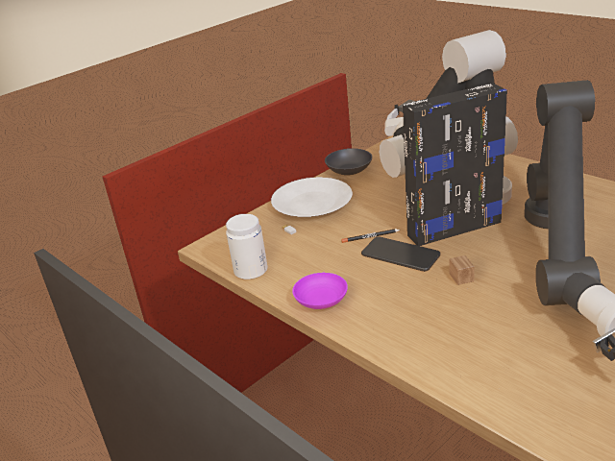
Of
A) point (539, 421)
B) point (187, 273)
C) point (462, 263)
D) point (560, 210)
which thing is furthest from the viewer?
point (187, 273)

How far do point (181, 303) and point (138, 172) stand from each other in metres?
0.425

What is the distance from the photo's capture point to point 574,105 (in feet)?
4.255

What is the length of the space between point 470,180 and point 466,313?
312 mm

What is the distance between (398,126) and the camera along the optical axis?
5.543 feet

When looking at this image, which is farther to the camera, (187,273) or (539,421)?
(187,273)

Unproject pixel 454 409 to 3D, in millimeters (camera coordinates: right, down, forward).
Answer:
(228, 279, 1064)

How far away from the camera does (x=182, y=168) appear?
179.6 centimetres

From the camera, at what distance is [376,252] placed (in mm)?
1447

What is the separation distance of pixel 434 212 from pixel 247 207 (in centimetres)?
72.3

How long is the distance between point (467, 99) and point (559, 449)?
67.3 centimetres

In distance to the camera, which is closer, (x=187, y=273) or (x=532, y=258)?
(x=532, y=258)

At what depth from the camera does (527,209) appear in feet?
4.876

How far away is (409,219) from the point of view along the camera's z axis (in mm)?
1465

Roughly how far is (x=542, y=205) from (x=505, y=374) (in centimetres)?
49.1

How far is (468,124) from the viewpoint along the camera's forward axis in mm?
1359

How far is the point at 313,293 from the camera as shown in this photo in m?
1.352

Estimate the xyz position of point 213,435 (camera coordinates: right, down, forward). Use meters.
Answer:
(-0.141, 0.308, 1.027)

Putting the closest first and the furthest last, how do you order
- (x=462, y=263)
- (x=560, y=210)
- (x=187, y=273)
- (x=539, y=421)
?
1. (x=539, y=421)
2. (x=560, y=210)
3. (x=462, y=263)
4. (x=187, y=273)

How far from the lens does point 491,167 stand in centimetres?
142.8

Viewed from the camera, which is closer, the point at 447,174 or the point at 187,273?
the point at 447,174

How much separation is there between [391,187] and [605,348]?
76.2cm

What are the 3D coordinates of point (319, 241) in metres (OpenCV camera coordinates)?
(0.027, 0.025, 1.523)
